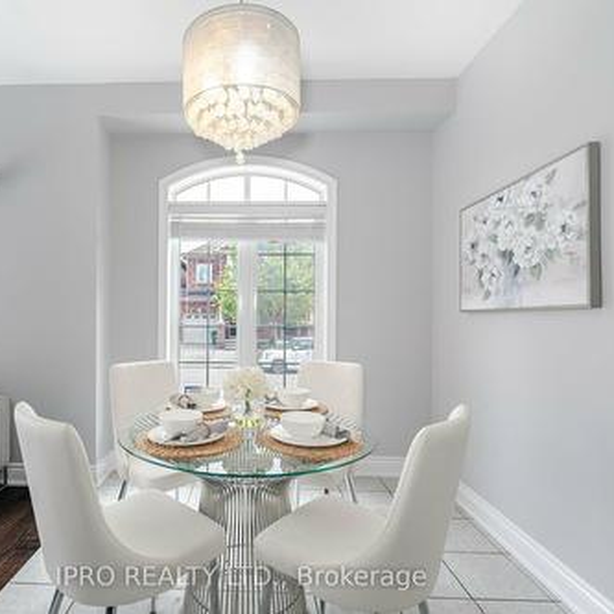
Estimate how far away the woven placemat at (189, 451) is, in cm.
151.7
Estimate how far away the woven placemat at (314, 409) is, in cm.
198.0
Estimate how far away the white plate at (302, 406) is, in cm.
204.3
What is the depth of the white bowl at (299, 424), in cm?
155.9
